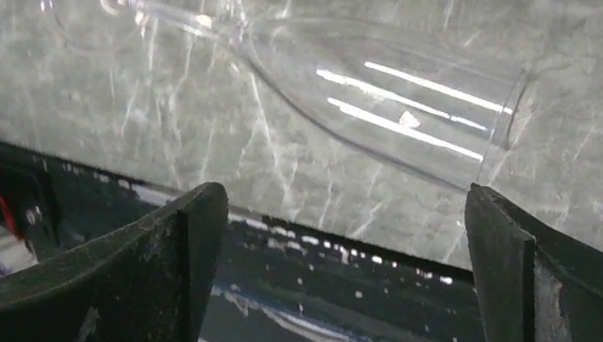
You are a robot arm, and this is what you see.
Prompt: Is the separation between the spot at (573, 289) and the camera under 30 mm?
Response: Nope.

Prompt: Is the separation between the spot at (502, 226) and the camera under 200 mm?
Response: Yep.

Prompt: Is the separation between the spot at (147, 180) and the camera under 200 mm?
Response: Nope.

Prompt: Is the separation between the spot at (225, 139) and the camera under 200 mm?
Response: Nope.

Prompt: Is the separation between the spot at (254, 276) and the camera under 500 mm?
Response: Yep.

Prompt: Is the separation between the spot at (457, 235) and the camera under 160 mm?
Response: Nope.

